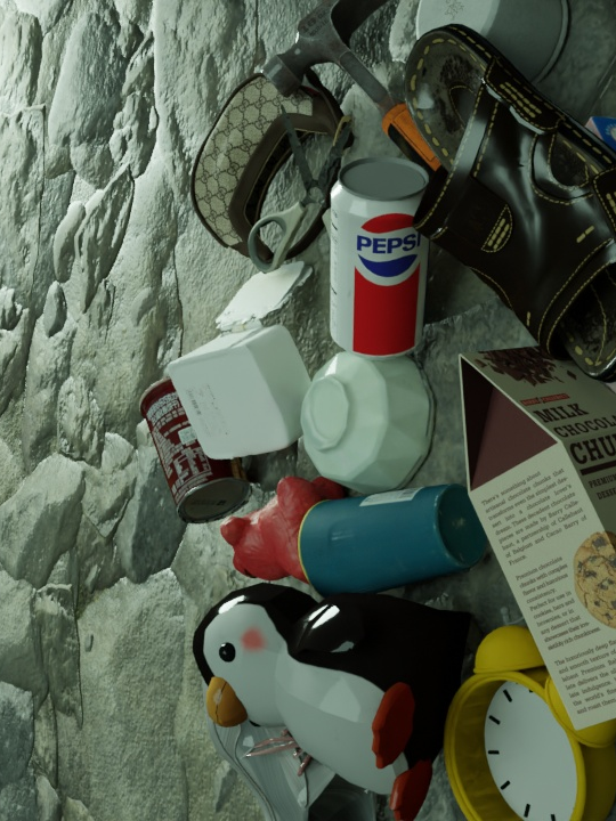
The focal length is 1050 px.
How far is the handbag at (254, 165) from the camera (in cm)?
90.7
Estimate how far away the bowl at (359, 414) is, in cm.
79.5
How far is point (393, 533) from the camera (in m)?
0.705
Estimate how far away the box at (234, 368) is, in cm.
89.2
